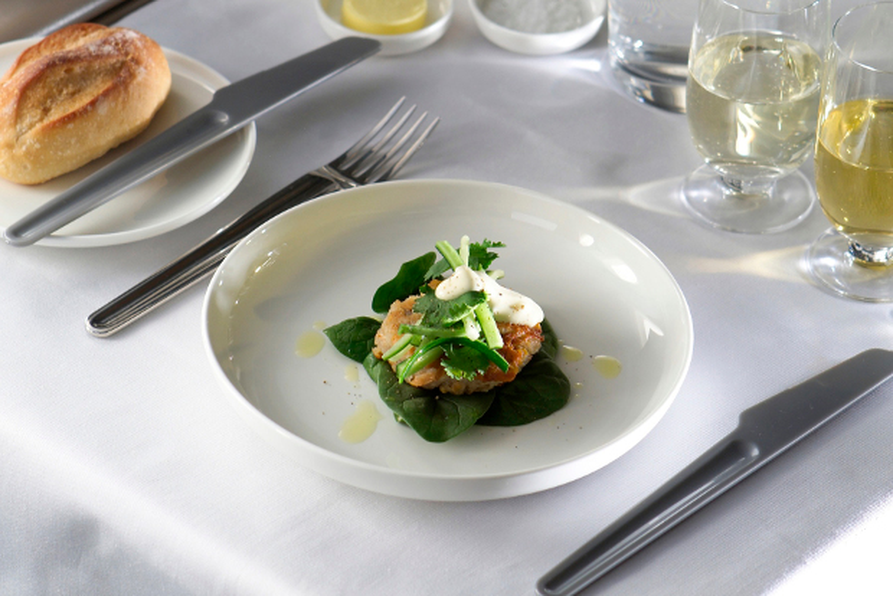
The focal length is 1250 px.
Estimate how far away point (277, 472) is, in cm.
43.5
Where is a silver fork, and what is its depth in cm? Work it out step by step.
Pixel: (300, 190)
Edge pixels: (87, 328), (438, 118)
Apparent size = sqrt((438 - 87)^2 + (328 - 118)^2) = 409 px
Real size ≈ 17.3 cm
Depth = focal length * real size / apparent size = 1250 * 17.3 / 409 = 52.9 cm
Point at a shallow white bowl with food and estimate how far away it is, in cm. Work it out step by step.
Pixel: (363, 258)
Edge pixels: (203, 323), (692, 344)
Apparent size = sqrt((692 - 203)^2 + (344 - 323)^2) = 489 px
Real size ≈ 18.3 cm
Depth = focal length * real size / apparent size = 1250 * 18.3 / 489 = 46.8 cm
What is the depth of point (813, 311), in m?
0.500
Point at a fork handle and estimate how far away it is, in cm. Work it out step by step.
Pixel: (199, 258)
Edge pixels: (90, 333), (320, 177)
Apparent size = sqrt((320 - 90)^2 + (333 - 177)^2) = 278 px
Real size ≈ 11.1 cm
Depth = focal length * real size / apparent size = 1250 * 11.1 / 278 = 49.9 cm
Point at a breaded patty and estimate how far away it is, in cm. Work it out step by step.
Pixel: (437, 373)
Edge pixels: (375, 341), (529, 360)
Apparent size = sqrt((529 - 375)^2 + (360 - 341)^2) = 155 px
Real size ≈ 5.5 cm
Depth = focal length * real size / apparent size = 1250 * 5.5 / 155 = 44.4 cm
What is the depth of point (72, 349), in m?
0.474
